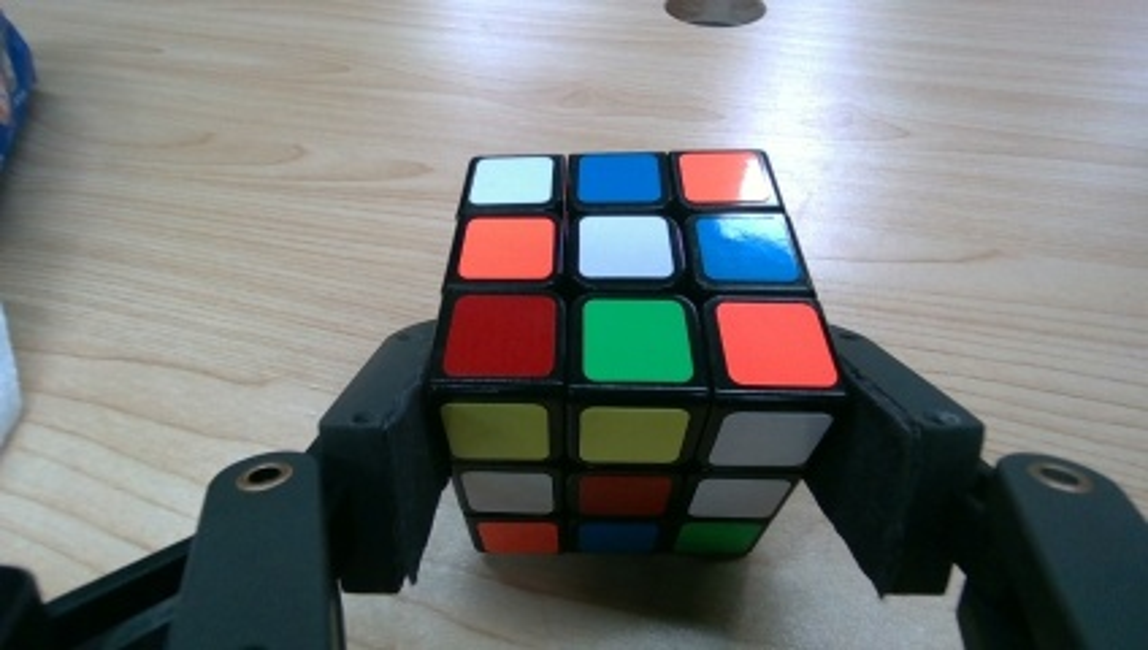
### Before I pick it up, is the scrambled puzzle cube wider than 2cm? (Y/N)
Y

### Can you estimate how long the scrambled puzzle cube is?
Roughly 7.3cm

